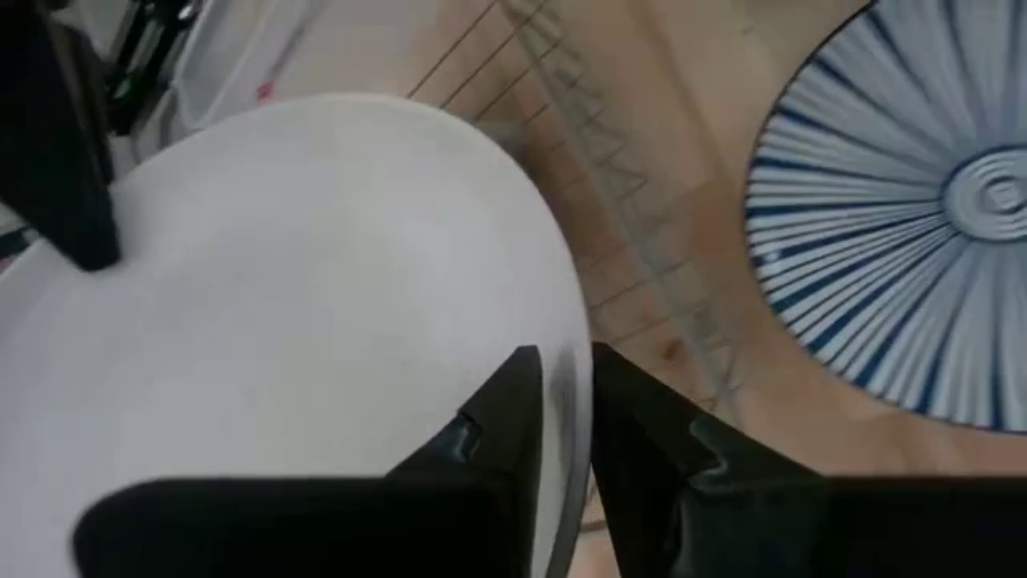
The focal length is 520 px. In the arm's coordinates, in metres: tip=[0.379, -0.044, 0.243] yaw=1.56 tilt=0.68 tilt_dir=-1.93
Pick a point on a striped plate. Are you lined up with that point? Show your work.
Striped plate: pixel (886, 201)
Going straight down, the gripper lands at: (776, 276)
Gap right in the picture ≈ 0.048 m
Gap up in the picture ≈ 0.042 m
Picture right, in the arm's axes = (cos(yaw), sin(yaw)) = (cos(1.56), sin(1.56)) = (0.011, 1.000)
Picture up, in the arm's axes = (-sin(yaw), cos(yaw)) = (-1.000, 0.011)
Move = gap right × picture right + gap up × picture up = 0.048 × (0.011, 1.000) + 0.042 × (-1.000, 0.011) = (-0.041, 0.048) m
Target = tip + move = (0.379, -0.044) + (-0.041, 0.048) = (0.338, 0.004) m
Length of the move = √((-0.041)² + 0.048²) = 0.063 m
Lined up (within 0.02 m)? 0.063 ≥ 0.02, so no
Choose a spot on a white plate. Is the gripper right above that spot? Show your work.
White plate: pixel (344, 272)
Going straight down, the gripper lands at: (776, 276)
Gap right in the picture ≈ -0.078 m
Gap up in the picture ≈ 0.017 m
Picture right, in the arm's axes = (cos(yaw), sin(yaw)) = (cos(1.56), sin(1.56)) = (0.011, 1.000)
Picture up, in the arm's axes = (-sin(yaw), cos(yaw)) = (-1.000, 0.011)
Move = gap right × picture right + gap up × picture up = -0.078 × (0.011, 1.000) + 0.017 × (-1.000, 0.011) = (-0.018, -0.078) m
Target = tip + move = (0.379, -0.044) + (-0.018, -0.078) = (0.361, -0.122) m
Length of the move = √((-0.018)² + (-0.078)²) = 0.080 m
Lined up (within 0.02 m)? 0.080 ≥ 0.02, so no
